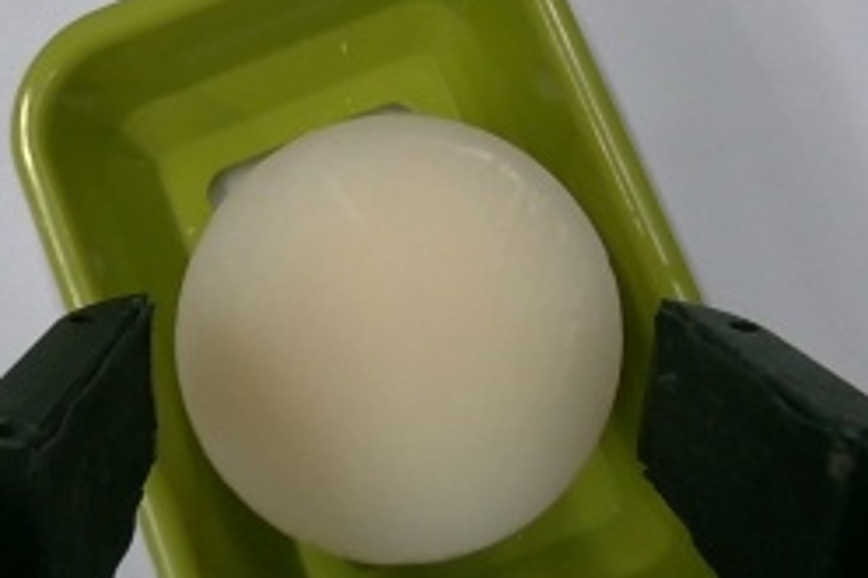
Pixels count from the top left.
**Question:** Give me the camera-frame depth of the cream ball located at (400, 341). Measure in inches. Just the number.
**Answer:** 4.1

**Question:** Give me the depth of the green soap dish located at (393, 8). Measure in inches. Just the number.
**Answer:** 5.5

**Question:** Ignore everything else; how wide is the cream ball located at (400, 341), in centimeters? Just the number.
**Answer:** 6.3

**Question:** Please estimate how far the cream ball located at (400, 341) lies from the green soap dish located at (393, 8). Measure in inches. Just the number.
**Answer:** 2.7

